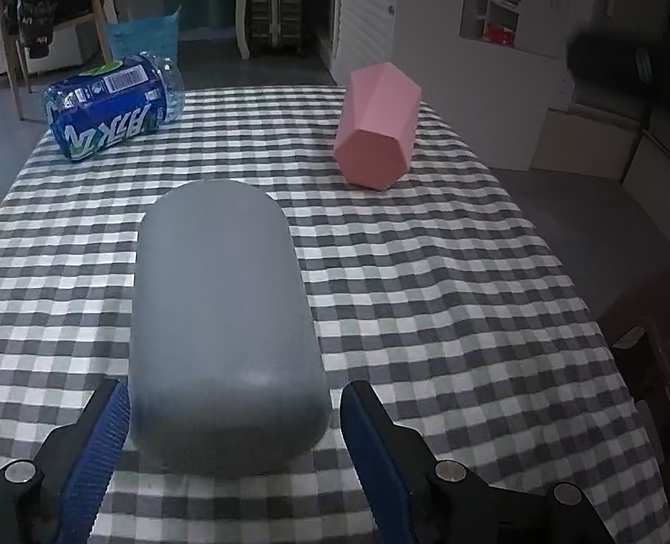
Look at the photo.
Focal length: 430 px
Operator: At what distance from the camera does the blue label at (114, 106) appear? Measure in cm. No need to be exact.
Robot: Around 28 cm
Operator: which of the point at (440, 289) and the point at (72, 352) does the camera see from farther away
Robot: The point at (440, 289)
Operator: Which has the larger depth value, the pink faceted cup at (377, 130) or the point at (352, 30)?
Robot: The point at (352, 30)
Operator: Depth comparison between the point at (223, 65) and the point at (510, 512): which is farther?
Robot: The point at (223, 65)
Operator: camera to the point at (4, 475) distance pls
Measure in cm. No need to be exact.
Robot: Around 6 cm
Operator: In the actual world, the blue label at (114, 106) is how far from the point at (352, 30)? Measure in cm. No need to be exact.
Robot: Around 151 cm
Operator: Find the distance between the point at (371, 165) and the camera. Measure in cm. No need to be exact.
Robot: Around 29 cm
